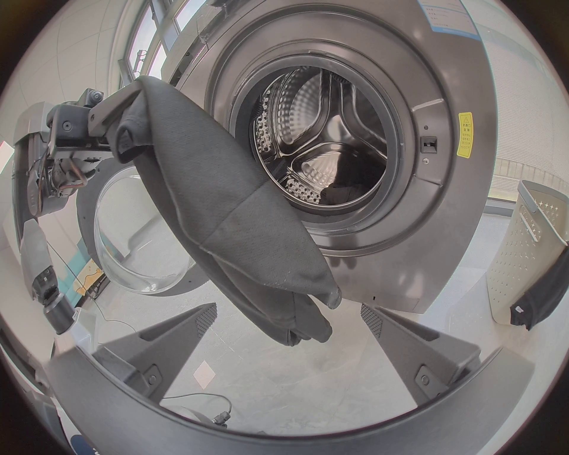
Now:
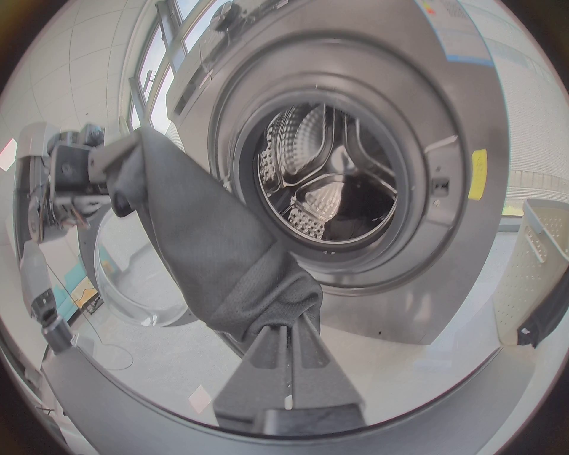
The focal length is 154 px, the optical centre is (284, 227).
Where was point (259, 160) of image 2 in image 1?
[255, 128]
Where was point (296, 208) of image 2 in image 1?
[292, 179]
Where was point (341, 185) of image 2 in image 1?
[338, 154]
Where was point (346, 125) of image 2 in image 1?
[342, 97]
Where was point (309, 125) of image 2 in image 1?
[306, 96]
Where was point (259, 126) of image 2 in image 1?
[255, 91]
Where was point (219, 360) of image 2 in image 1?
[220, 329]
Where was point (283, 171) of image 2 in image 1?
[279, 141]
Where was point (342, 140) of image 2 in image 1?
[338, 110]
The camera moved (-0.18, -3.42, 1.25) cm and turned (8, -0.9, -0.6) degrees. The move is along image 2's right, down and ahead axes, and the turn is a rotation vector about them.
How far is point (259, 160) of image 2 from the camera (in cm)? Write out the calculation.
Same point in image 1: (255, 128)
Lens distortion: too large to triangulate
Estimated depth: about 33.5 cm
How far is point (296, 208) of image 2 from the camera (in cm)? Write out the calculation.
Same point in image 1: (292, 179)
Lens distortion: small
Without the rotation = (292, 179) rotated by (-8, 0.9, 0.6) degrees = (295, 202)
Parallax in y = 202 - 208 = -6 px, too small to triangulate
Estimated depth: about 62.4 cm
